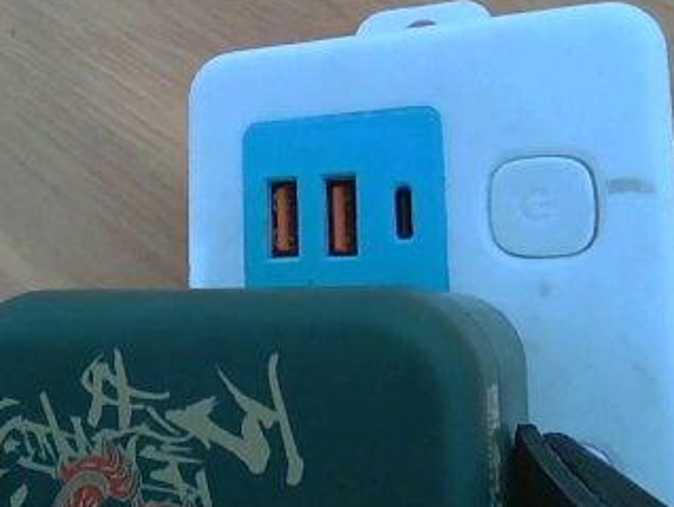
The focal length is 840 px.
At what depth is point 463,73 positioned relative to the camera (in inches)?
5.26

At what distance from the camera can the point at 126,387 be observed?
8.1 centimetres

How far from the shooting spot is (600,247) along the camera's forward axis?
0.417ft

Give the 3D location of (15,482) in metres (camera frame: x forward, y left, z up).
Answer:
(0.083, 0.032, -0.023)

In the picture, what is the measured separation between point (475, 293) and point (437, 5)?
0.188 ft

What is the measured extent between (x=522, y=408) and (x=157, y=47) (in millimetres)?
113

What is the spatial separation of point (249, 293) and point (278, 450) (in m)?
0.015

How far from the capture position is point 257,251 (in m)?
0.141

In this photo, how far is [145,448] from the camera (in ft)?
0.261

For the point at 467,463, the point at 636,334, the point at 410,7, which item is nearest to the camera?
the point at 467,463

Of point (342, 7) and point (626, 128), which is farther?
point (342, 7)

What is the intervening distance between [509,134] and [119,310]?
7.2 centimetres

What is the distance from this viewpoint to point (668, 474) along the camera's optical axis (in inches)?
4.89

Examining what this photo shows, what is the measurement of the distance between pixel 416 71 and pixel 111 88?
81 mm

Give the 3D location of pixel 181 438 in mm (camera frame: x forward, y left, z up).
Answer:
(79, 15, -17)

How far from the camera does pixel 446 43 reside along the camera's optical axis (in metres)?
0.134

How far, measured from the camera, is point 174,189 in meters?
0.179

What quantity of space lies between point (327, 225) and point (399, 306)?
61 mm

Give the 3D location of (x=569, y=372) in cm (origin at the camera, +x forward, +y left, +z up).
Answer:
(12.7, -3.3, -1.7)

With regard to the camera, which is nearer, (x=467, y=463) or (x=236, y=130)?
(x=467, y=463)

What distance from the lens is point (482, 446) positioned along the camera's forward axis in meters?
0.078

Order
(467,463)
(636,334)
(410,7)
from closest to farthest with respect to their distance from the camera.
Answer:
(467,463), (636,334), (410,7)
